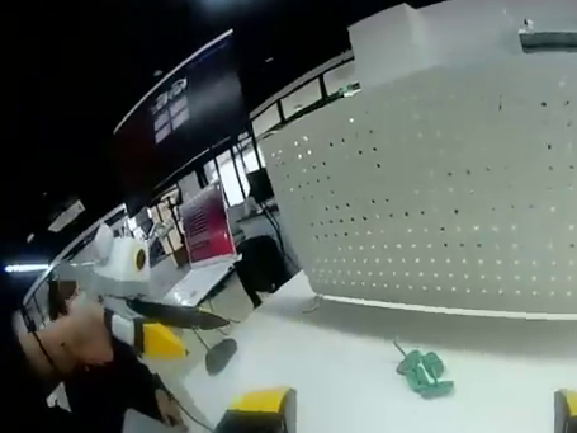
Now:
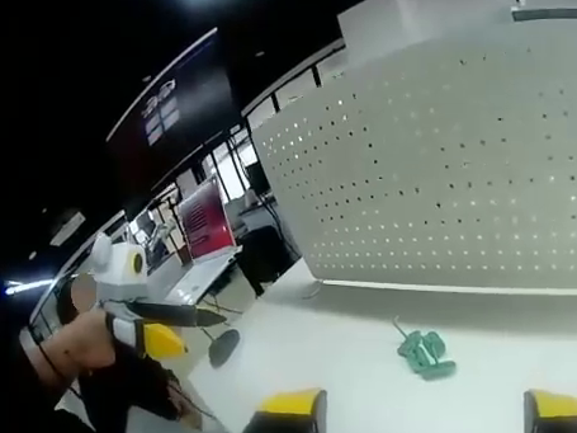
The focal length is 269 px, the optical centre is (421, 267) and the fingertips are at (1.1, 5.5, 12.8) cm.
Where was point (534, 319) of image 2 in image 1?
[530, 342]
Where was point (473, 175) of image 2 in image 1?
[477, 201]
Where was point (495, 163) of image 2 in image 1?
[498, 190]
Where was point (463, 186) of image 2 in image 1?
[467, 211]
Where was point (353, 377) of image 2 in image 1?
[350, 394]
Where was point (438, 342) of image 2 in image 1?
[437, 363]
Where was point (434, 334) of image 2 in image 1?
[433, 354]
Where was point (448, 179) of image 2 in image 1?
[452, 204]
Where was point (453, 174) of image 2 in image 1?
[457, 199]
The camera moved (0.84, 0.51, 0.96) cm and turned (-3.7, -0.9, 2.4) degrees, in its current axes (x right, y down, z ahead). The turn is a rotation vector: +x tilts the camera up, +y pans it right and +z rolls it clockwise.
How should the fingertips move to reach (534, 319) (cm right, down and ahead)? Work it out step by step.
Match in image 1: (530, 342)
Lens distortion: too large to triangulate
Depth by eye ≈ 34.8 cm
Right of the camera ≈ 15.9 cm
Down from the camera ≈ 7.2 cm
Offset = (right, down, depth) − fingertips = (15.9, 7.2, 34.8) − (1.1, 5.5, 12.8) = (14.8, 1.7, 22.0) cm
Between the fingers? no
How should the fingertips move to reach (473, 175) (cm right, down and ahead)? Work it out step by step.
Match in image 1: (477, 201)
Lens distortion: small
Corrected for the turn = (477, 201) rotated by (3.7, 0.9, -2.4) degrees = (479, 180)
Parallax in x = 479 − 473 = 6 px, too small to triangulate
Depth by eye ≈ 31.9 cm
Right of the camera ≈ 6.6 cm
Down from the camera ≈ -11.5 cm
Offset = (right, down, depth) − fingertips = (6.6, -11.5, 31.9) − (1.1, 5.5, 12.8) = (5.5, -17.0, 19.1) cm
Between the fingers? no
